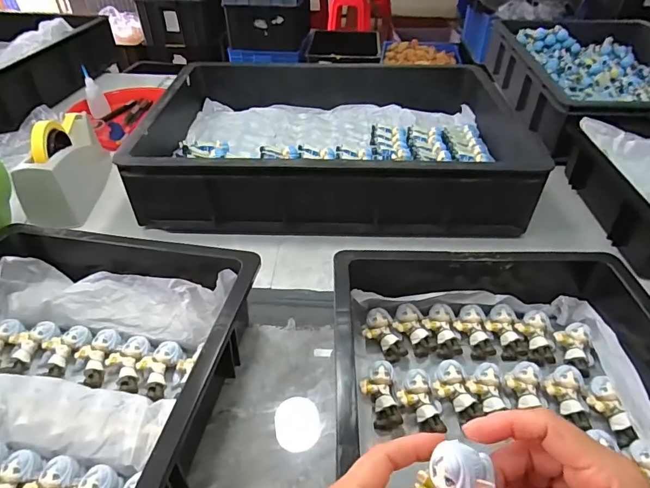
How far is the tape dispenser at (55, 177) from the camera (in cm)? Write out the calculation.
Opposite edges: (66, 113), (66, 228)
Real span ≈ 18.0 cm
Span in the image = 228 − 113 = 115 px
Focal length ≈ 420 px
Distance from the camera = focal length × real span ÷ span in the image = 420 × 18.0 ÷ 115 = 65.7 cm
